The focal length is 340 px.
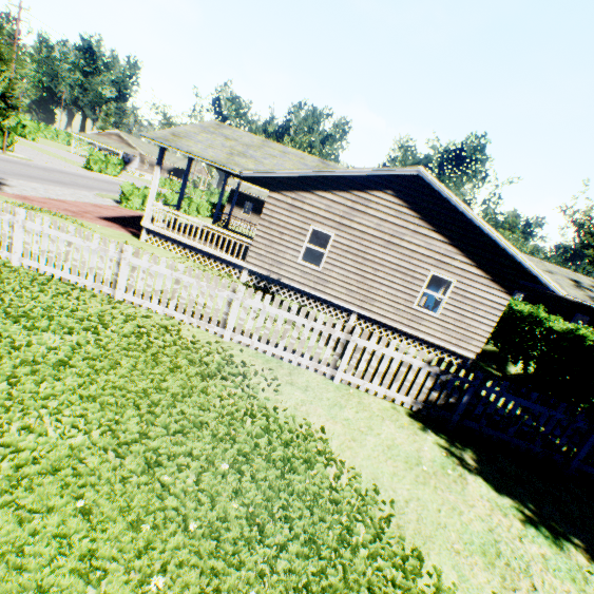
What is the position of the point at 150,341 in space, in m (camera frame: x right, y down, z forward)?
(-2.52, 0.76, 5.68)

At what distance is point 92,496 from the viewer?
2787 millimetres

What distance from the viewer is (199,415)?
14.1 ft

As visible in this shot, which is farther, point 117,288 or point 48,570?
point 117,288

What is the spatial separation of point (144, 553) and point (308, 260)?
2215 centimetres

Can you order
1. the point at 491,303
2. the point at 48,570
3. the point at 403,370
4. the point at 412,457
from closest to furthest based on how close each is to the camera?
the point at 48,570 < the point at 412,457 < the point at 403,370 < the point at 491,303

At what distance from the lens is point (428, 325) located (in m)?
13.8

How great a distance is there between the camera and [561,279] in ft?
93.4

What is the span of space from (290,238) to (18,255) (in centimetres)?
911

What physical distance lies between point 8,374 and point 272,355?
4.35m

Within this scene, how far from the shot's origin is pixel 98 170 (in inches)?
1736

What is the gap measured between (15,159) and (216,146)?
86.5 ft

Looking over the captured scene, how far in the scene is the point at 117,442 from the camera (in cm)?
341

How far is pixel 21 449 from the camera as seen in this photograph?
299 centimetres

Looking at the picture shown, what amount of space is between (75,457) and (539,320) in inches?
638

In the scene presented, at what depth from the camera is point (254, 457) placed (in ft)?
13.1

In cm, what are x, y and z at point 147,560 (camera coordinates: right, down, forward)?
(-114, 201, 245)

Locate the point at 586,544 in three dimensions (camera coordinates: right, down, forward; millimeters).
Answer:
(4122, 3542, 4797)

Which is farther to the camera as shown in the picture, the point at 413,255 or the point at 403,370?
the point at 413,255

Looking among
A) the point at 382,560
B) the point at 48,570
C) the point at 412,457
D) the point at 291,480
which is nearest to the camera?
the point at 48,570

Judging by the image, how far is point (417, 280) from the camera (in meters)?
13.5

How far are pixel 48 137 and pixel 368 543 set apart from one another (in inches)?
3830

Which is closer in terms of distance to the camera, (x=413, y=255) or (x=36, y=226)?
(x=36, y=226)
